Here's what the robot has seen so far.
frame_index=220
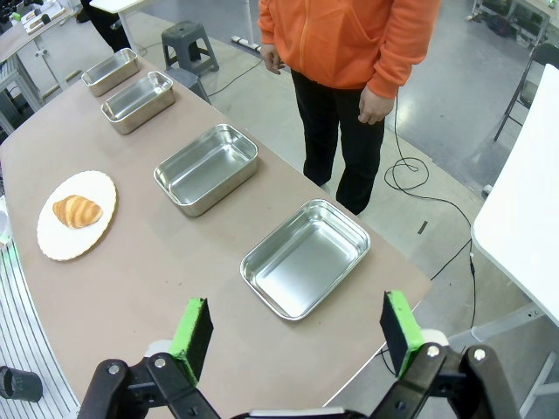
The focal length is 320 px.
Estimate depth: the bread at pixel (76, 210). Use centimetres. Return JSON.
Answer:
{"value_cm": 55.6}
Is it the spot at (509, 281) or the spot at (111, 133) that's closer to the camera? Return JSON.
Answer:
{"value": "spot at (111, 133)"}
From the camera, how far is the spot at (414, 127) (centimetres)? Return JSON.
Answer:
{"value_cm": 187.4}
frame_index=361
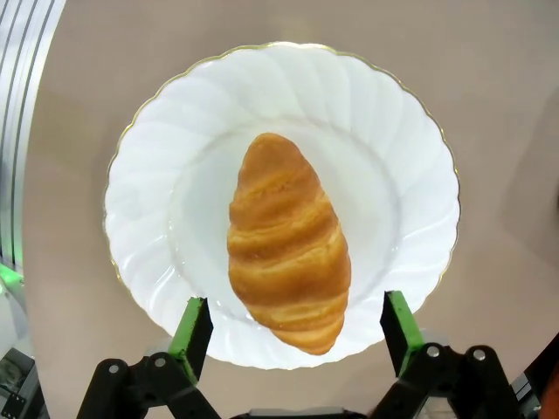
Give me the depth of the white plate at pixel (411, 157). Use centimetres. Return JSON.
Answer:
{"value_cm": 16.5}
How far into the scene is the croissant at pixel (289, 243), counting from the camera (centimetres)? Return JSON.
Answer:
{"value_cm": 15.0}
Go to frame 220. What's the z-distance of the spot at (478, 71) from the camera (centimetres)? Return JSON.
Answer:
{"value_cm": 222.2}
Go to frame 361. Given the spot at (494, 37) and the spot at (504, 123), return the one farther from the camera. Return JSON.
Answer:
{"value": "spot at (504, 123)"}
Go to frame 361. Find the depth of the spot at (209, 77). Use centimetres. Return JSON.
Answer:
{"value_cm": 14.3}
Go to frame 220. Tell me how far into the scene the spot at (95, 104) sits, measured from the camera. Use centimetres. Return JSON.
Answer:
{"value_cm": 79.0}
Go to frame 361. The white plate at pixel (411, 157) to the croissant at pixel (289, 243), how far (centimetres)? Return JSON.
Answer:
{"value_cm": 8.5}
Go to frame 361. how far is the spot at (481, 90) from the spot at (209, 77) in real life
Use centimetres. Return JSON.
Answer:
{"value_cm": 16.3}
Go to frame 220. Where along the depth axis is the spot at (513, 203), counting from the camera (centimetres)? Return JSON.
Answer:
{"value_cm": 54.6}
